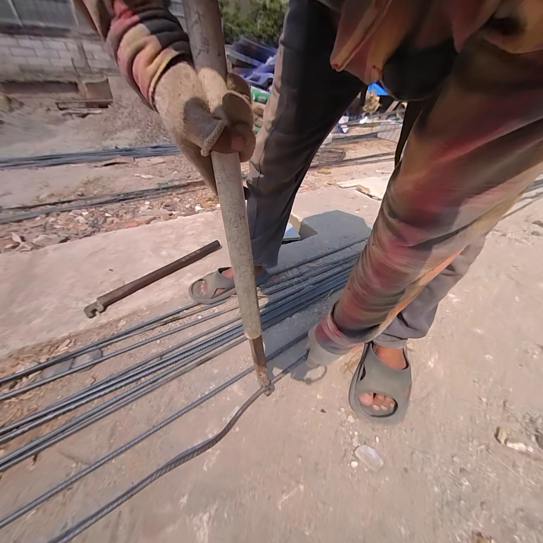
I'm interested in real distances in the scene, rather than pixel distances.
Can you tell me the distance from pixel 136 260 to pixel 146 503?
684mm

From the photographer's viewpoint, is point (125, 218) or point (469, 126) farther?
point (125, 218)

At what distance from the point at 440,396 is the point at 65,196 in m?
1.89

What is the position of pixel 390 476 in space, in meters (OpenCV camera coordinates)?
(0.203, 0.351, 0.400)

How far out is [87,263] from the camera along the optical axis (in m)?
0.81

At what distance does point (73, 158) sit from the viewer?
1.82 meters

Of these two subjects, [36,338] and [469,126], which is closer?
[469,126]

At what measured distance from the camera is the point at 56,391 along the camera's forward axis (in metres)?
0.51

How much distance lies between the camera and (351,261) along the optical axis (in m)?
0.87

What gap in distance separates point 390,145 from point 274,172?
245.9 cm

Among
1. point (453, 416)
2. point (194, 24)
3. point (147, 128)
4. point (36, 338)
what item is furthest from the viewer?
point (147, 128)

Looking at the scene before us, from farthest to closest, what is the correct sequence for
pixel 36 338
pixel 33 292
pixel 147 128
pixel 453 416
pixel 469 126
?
pixel 147 128, pixel 33 292, pixel 36 338, pixel 453 416, pixel 469 126

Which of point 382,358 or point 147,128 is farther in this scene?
point 147,128

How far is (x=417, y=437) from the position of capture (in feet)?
1.46

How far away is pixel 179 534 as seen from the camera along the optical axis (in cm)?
33.0

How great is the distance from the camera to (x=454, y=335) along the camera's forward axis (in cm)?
61.9

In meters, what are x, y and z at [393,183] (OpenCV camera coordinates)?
(0.113, -0.082, 0.217)

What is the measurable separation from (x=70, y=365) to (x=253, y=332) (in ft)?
1.61

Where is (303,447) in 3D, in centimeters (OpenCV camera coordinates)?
(5.7, 32.0, 42.4)

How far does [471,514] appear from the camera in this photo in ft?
1.18

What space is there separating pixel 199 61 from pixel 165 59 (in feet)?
0.09

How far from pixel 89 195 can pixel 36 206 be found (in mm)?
251

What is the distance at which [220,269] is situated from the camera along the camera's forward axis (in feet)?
2.44
